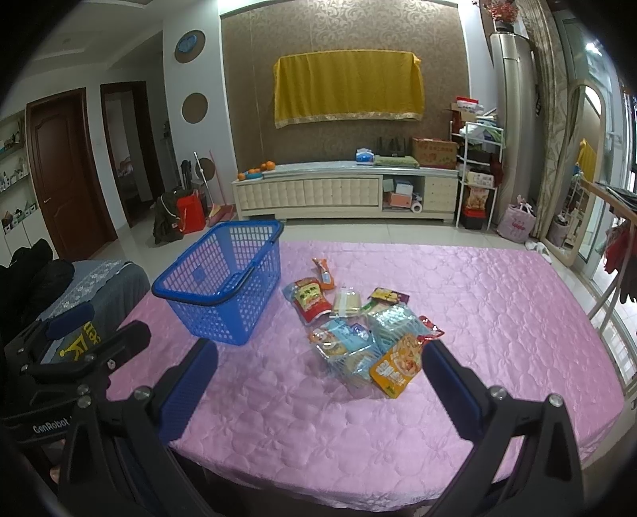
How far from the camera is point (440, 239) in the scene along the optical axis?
151.3 cm

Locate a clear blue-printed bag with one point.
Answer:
[346, 350]

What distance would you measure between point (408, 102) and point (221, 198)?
1.880m

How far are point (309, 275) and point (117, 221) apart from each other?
3.055 metres

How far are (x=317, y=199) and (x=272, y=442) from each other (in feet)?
5.476

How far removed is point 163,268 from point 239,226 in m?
1.372

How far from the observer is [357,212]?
5.770ft

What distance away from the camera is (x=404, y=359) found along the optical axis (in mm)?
325

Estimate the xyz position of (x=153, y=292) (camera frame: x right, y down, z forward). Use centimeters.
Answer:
(-27.5, 3.6, 33.3)

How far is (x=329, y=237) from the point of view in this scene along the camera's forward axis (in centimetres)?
162.6

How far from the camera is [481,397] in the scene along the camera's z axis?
0.200ft

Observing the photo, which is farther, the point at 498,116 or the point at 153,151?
the point at 153,151

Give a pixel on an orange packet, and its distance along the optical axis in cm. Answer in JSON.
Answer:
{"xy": [396, 368], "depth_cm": 31.5}

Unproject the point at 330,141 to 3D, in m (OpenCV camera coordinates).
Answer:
(0.091, -1.058, 1.798)

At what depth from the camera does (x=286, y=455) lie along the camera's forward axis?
236 mm

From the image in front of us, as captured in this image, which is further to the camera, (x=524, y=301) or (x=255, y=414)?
(x=524, y=301)

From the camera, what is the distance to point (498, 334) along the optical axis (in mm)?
348

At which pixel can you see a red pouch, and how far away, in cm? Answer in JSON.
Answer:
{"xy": [309, 300], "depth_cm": 45.1}

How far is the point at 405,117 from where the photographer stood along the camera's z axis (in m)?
1.516
